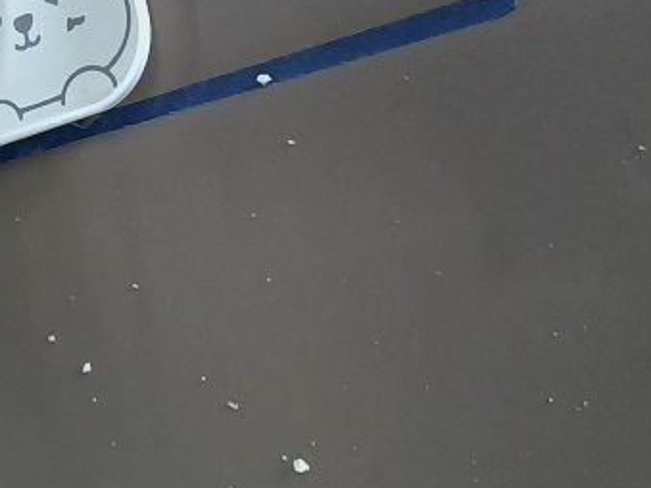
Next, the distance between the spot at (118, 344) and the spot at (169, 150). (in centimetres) 9.3 cm
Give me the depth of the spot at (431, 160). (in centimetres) 33.6 cm
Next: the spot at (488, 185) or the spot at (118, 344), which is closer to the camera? the spot at (488, 185)
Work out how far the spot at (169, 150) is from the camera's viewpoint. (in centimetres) 37.9 cm
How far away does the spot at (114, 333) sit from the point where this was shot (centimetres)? 39.8 cm
